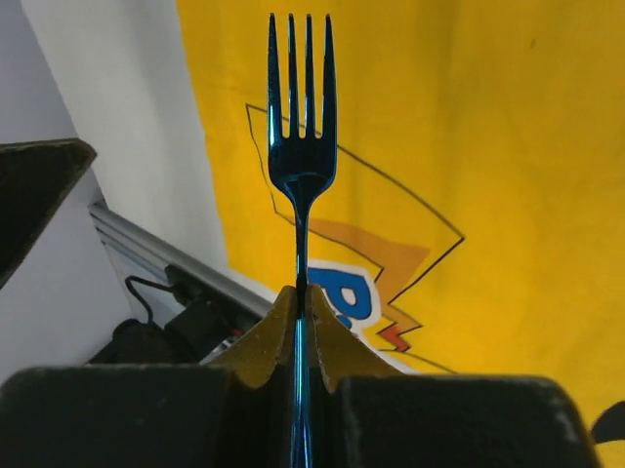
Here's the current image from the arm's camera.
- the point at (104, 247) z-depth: 67.0cm
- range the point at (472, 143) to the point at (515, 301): 9.8cm
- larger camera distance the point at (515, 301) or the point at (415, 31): the point at (515, 301)
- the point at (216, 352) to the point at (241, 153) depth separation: 17.1cm
